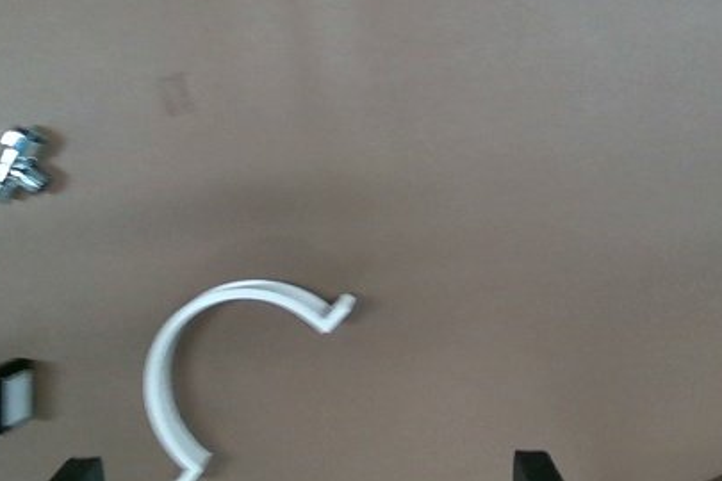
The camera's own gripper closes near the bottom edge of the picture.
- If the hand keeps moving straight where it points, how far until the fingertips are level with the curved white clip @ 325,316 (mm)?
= 326
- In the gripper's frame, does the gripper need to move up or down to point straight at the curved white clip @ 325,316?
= down
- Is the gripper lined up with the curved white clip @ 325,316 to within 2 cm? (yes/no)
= No
